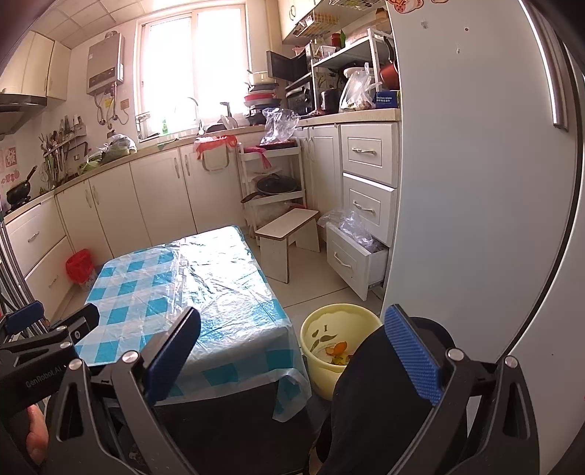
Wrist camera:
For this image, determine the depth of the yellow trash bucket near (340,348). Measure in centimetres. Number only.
64.6

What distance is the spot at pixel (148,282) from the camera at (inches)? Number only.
18.9

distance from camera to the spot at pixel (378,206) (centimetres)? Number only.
77.5

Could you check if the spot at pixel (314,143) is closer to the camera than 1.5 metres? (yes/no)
yes

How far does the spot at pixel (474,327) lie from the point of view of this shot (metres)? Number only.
0.323

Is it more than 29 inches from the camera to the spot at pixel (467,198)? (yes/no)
no

